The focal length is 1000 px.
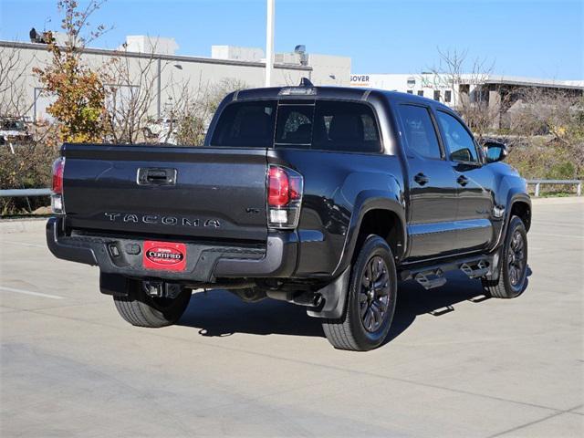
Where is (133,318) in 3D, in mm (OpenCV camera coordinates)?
(-1391, 878, 8766)

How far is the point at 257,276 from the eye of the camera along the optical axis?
23.0 ft

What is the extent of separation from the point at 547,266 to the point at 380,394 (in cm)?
770

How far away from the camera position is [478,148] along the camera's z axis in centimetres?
1038

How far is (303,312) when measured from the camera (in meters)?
9.85

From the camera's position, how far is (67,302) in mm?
9984

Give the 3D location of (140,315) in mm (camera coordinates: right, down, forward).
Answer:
(-1315, 839, 8688)

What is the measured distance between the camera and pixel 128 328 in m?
8.77

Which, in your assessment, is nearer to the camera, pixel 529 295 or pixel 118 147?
pixel 118 147

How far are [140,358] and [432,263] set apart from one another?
3.06m

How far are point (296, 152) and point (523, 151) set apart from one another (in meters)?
26.4

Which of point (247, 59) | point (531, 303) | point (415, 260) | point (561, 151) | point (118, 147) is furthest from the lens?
point (247, 59)

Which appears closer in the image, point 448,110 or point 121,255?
point 121,255

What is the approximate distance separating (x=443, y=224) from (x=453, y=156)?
30.2 inches

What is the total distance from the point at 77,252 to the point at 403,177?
279 cm

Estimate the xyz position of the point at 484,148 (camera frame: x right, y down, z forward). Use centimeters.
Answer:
(208, -76, 1073)

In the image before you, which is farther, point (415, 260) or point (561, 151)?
point (561, 151)

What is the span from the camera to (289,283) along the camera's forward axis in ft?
24.6

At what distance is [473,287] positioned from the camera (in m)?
11.7

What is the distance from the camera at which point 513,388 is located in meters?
6.99

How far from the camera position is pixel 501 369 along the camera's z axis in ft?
24.8

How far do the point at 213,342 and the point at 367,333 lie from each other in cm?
130

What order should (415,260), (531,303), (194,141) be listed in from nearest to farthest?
(415,260) < (531,303) < (194,141)
